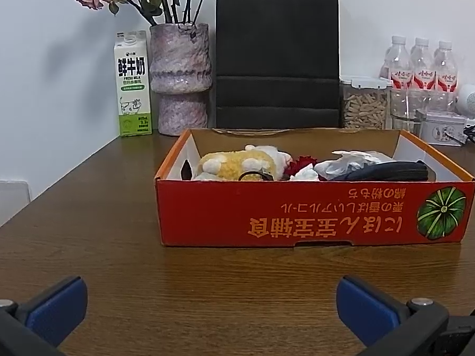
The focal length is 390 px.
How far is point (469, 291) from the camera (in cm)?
28.8
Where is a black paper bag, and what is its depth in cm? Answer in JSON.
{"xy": [277, 56], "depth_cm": 76.4}
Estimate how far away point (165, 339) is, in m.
0.267
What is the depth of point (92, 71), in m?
0.937
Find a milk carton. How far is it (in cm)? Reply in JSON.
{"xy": [132, 82], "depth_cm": 83.3}
